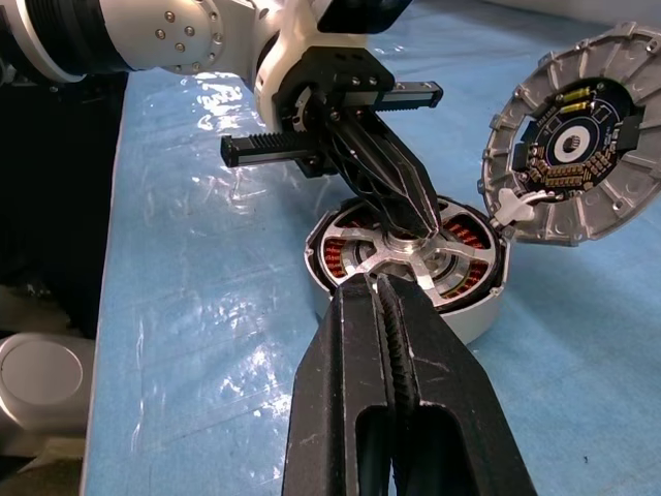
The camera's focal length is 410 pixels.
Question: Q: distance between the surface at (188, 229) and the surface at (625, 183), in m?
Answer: 0.232 m.

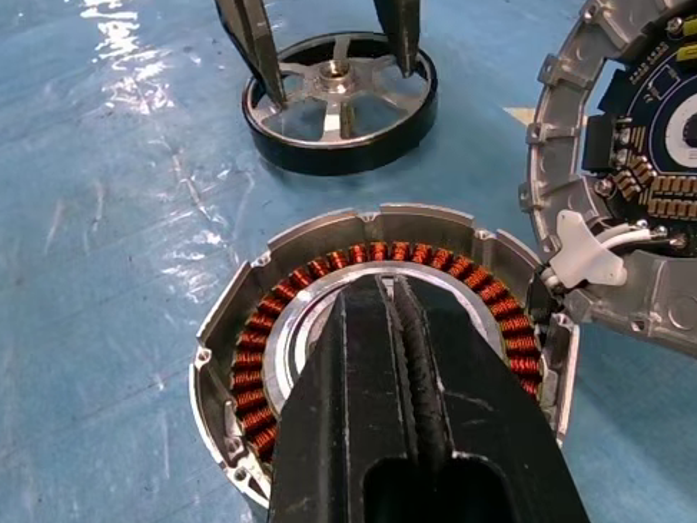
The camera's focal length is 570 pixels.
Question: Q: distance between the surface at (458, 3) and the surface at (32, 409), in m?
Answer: 0.305 m.

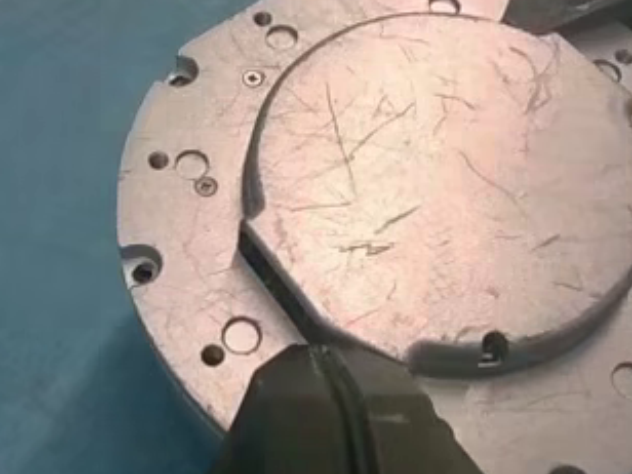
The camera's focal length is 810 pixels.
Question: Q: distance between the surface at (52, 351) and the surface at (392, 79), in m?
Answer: 0.079 m.

